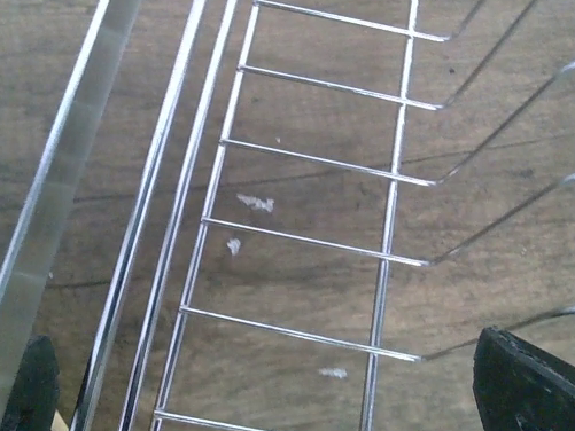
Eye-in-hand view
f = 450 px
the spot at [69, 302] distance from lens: 159mm
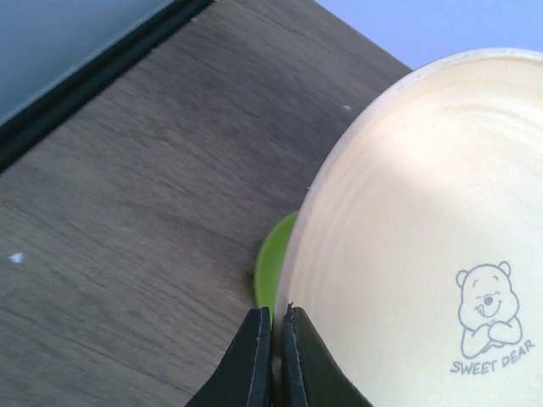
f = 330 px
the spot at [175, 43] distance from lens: 365mm
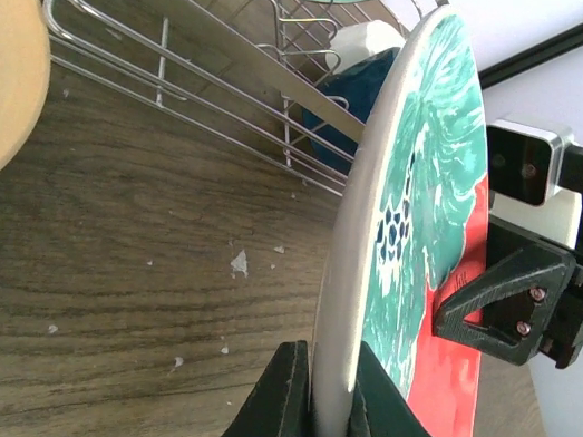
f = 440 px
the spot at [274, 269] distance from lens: 325mm
